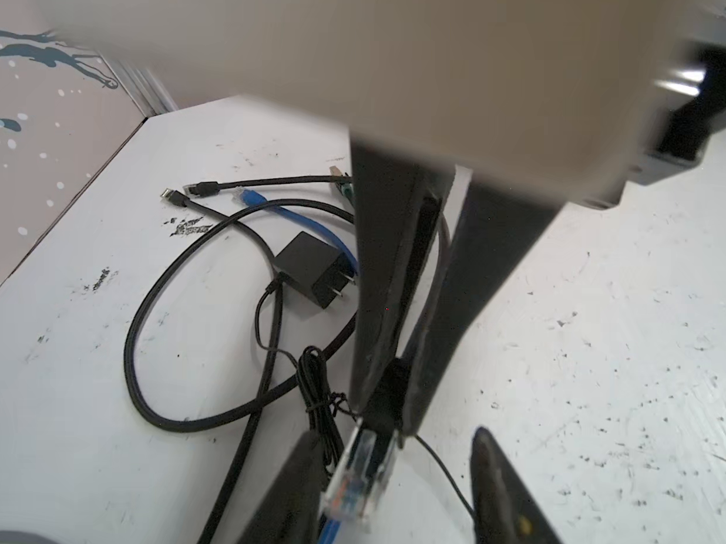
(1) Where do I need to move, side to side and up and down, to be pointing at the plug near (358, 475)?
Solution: I'd say 0.7 cm left and 0.9 cm down.
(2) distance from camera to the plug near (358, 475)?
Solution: Roughly 9.6 cm.
